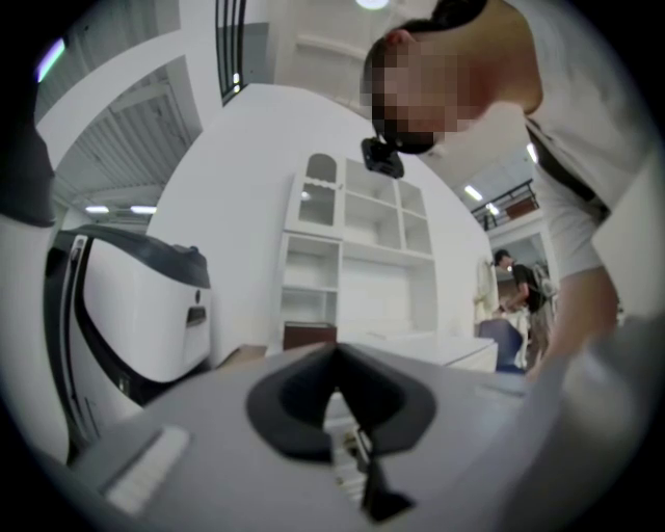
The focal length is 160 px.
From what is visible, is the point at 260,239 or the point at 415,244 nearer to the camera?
the point at 260,239

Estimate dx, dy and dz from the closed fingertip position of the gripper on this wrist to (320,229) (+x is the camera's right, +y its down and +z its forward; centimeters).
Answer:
(-7.3, -23.1, 63.3)

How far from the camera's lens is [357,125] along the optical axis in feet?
4.833

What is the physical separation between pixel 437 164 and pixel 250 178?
712.7 centimetres

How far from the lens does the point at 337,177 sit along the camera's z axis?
84.9cm

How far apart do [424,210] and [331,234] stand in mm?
815

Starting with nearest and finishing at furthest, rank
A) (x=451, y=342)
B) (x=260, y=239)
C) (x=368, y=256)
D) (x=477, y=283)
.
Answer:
(x=451, y=342) → (x=260, y=239) → (x=368, y=256) → (x=477, y=283)

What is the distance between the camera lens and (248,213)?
0.884m

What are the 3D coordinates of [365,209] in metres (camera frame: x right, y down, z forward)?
(0.211, -0.381, 1.011)

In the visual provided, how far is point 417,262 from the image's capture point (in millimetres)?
1042

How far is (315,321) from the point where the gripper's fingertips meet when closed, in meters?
0.826

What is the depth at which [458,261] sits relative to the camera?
144.2cm

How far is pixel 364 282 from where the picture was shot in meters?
1.040

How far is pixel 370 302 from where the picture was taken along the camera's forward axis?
1020 millimetres

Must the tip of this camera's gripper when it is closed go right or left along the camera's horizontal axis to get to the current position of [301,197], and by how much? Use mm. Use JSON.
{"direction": "left", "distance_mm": 171}

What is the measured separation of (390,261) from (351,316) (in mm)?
465

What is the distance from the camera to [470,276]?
1.479m

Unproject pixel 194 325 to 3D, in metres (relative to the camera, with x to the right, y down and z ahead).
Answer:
(-0.491, 0.213, 0.424)

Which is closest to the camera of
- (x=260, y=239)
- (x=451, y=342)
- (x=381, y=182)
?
(x=451, y=342)

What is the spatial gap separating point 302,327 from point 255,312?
0.426 meters

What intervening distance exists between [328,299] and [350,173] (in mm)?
918

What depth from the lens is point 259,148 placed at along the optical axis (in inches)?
39.58

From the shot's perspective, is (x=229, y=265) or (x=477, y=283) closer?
(x=229, y=265)

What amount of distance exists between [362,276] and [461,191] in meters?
7.387

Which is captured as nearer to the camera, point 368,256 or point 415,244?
point 368,256

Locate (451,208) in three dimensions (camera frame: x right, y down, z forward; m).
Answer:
(1.494, -0.731, 1.652)

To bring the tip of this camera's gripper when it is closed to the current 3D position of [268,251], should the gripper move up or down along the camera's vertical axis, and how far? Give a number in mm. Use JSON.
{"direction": "up", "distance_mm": 134}
